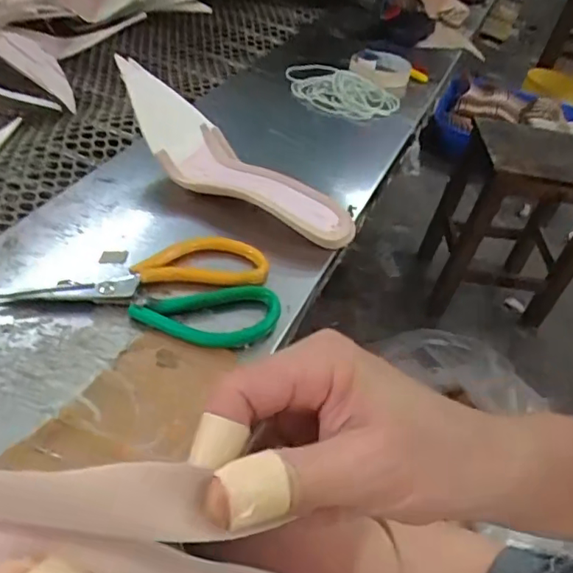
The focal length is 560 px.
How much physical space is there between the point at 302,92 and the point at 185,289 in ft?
1.162

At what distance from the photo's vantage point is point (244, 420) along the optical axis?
0.601 ft

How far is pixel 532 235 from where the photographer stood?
1551 mm

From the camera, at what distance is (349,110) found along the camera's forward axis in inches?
25.54

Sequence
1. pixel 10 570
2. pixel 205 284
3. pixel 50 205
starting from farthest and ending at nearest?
pixel 50 205, pixel 205 284, pixel 10 570

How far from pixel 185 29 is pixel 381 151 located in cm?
32.6

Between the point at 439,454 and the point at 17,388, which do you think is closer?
the point at 439,454

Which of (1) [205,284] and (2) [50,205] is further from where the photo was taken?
(2) [50,205]

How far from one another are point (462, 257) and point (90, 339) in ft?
3.795

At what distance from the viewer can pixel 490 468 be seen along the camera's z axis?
0.655ft

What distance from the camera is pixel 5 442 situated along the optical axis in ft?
1.023

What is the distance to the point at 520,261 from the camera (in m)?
1.586

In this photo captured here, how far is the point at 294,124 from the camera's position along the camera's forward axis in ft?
2.132

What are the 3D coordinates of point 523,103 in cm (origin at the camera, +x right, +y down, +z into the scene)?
(79.8, -61.7, 187.4)

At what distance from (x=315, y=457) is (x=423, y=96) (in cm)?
63.1

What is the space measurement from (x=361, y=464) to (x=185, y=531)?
5.9 centimetres

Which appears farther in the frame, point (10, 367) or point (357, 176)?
point (357, 176)

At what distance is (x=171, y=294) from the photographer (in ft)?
1.355

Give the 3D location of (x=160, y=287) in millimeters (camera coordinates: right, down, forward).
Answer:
(-93, 1, 410)

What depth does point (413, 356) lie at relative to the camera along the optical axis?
115.9 cm

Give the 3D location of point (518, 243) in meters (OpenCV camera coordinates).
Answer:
(0.641, -0.119, 1.538)

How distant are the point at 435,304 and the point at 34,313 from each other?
4.149ft

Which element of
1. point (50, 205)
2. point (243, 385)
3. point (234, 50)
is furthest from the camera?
point (234, 50)
